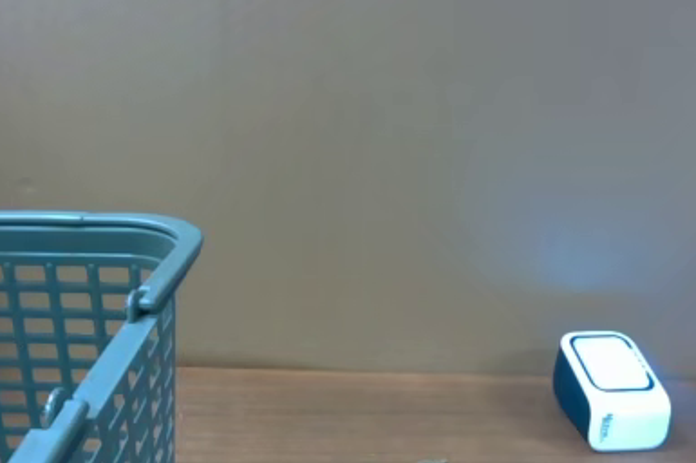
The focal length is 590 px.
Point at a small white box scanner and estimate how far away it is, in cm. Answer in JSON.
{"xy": [610, 389], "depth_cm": 62.4}
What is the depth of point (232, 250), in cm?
73.2
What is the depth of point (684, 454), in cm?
62.3
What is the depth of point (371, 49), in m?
0.620
